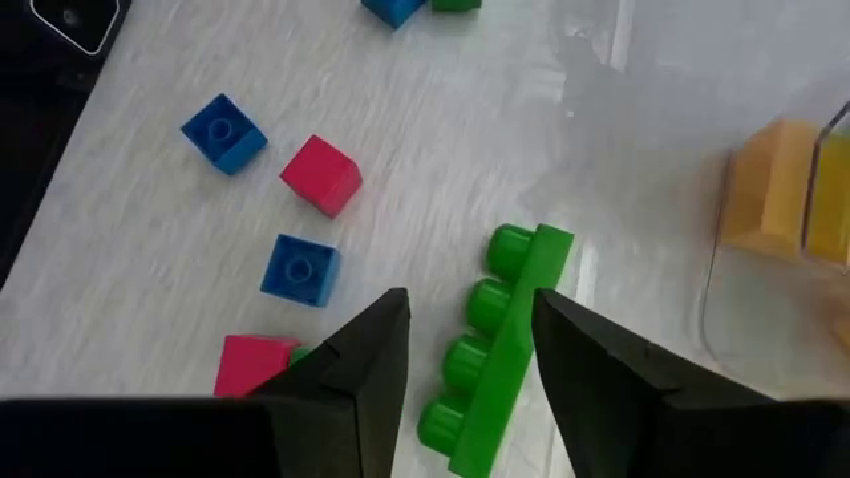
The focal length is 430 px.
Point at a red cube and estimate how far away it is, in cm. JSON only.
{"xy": [320, 174], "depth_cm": 22.7}
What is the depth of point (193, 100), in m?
0.270
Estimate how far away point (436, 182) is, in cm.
25.8
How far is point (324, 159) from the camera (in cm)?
22.9
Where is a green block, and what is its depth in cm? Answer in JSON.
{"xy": [465, 418], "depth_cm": 20.5}
